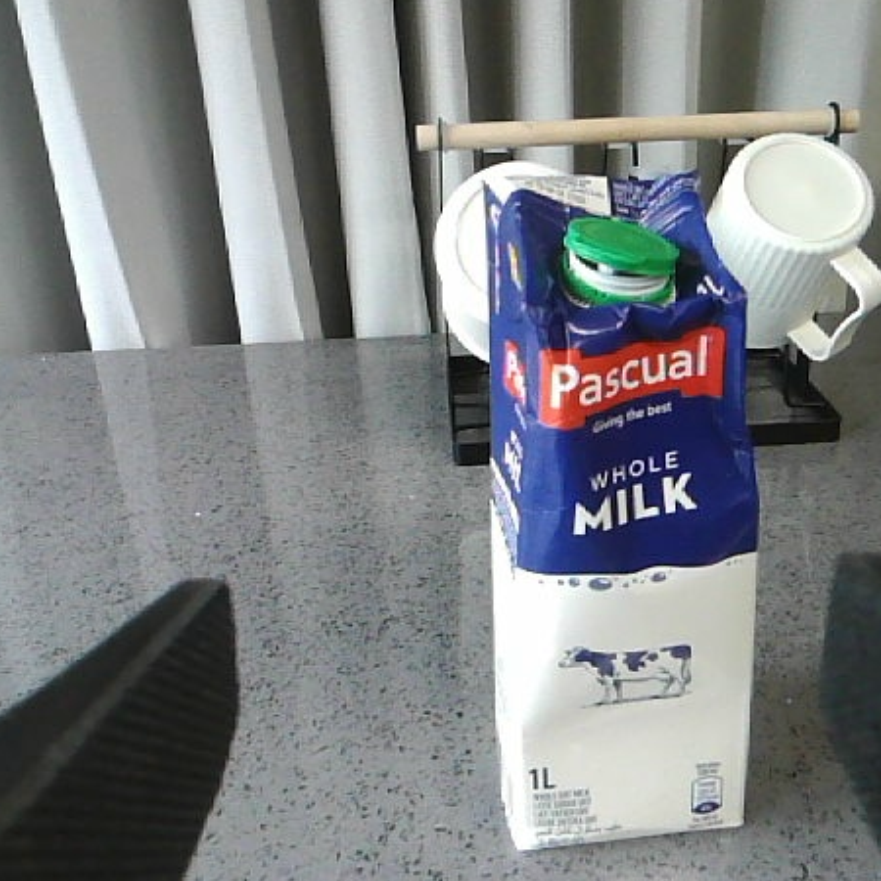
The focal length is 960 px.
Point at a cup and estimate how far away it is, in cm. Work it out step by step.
Location: (791, 210)
Opposite edges: (767, 138), (837, 352)
Size in pixels = √((837 - 767)² + (352 - 138)²) = 225 px
Physical size ≈ 11.9 cm
Distance from the camera = focal length × physical size / size in pixels = 960 × 11.9 / 225 = 50.8 cm
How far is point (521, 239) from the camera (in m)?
0.255
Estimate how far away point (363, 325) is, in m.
0.724
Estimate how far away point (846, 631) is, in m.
0.109
